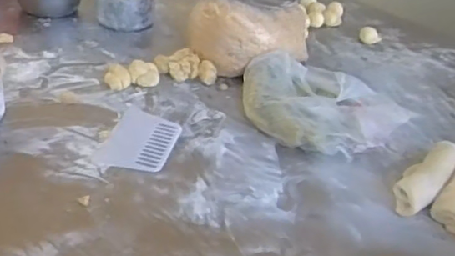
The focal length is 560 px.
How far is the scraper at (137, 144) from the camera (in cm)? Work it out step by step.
Endpoints: (135, 106), (104, 168)
True size ≈ 11.8 cm
Size in the image = √((135 − 104)² + (168 − 106)²) = 69 px
Distance from the camera = focal length × true size / size in the image = 560 × 11.8 / 69 = 95.8 cm
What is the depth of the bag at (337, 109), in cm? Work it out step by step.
Endpoints: (246, 67), (407, 121)
True size ≈ 31.6 cm
Size in the image = √((407 − 246)² + (121 − 67)²) = 170 px
Distance from the camera = focal length × true size / size in the image = 560 × 31.6 / 170 = 104.1 cm
